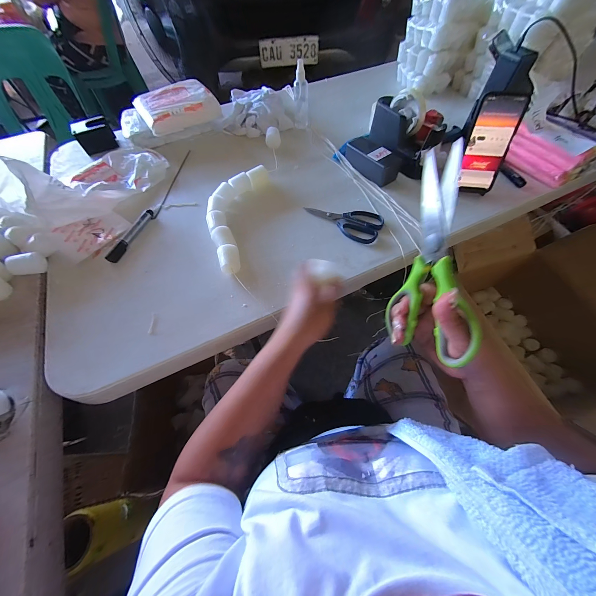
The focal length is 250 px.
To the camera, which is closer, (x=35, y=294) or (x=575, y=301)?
(x=35, y=294)

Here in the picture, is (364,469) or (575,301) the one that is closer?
(364,469)

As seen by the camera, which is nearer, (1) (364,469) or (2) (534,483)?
(2) (534,483)

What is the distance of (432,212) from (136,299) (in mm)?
459

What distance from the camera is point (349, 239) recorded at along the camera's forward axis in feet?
1.62

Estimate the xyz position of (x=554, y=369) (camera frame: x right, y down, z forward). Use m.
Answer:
(0.706, 0.196, 0.689)

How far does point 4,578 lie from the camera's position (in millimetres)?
265

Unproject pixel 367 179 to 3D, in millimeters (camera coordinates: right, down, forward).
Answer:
(163, -280, 590)

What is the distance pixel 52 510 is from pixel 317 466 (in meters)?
0.35

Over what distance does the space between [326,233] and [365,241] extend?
7.8 centimetres

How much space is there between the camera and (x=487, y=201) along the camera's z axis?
54.8cm

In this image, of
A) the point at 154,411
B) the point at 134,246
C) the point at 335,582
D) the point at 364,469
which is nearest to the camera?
the point at 335,582

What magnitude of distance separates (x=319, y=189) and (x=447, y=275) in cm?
43.9

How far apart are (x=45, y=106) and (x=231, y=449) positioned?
6.028 ft

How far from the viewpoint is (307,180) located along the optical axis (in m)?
0.61

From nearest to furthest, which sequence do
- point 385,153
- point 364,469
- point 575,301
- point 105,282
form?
point 364,469 < point 105,282 < point 385,153 < point 575,301

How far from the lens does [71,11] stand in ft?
5.44

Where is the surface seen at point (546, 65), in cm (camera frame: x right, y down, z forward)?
(70.5, -65.8, 71.1)

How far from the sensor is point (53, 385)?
0.37 meters

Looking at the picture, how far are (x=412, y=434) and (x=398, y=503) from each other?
5.9 cm

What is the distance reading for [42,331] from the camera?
41.8 cm

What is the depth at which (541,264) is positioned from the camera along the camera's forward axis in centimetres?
67.5

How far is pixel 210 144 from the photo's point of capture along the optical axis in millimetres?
689
